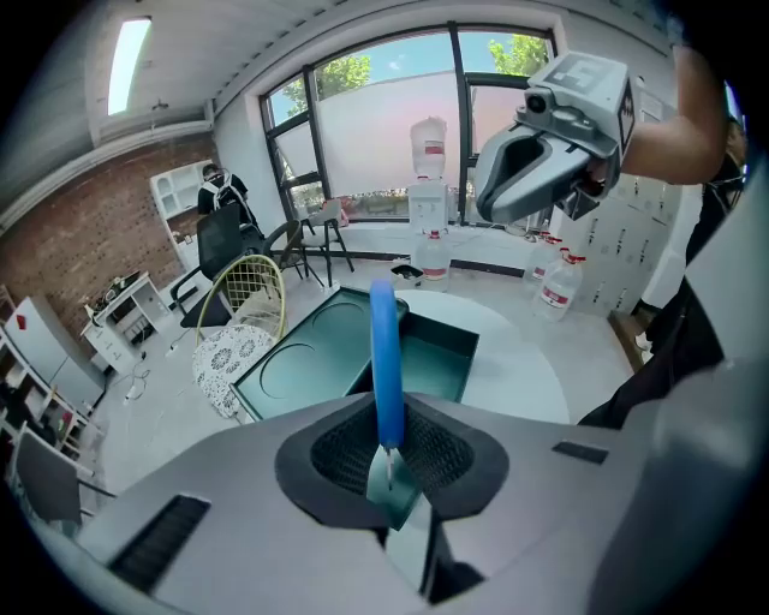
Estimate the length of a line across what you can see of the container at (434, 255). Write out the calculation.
Actual size ≈ 30.3 cm
Edge pixels: (417, 260), (449, 260)
Apparent size = 449 − 417 = 32 px
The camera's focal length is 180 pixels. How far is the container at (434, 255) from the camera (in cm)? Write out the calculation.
Distance from the camera = focal length × actual size / apparent size = 180 × 30.3 / 32 = 170.4 cm
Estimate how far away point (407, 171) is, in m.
2.051
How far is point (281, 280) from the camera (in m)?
0.538
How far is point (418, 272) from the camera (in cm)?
170.8
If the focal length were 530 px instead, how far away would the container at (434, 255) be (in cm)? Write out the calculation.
Distance from the camera = focal length × actual size / apparent size = 530 × 30.3 / 32 = 501.8 cm
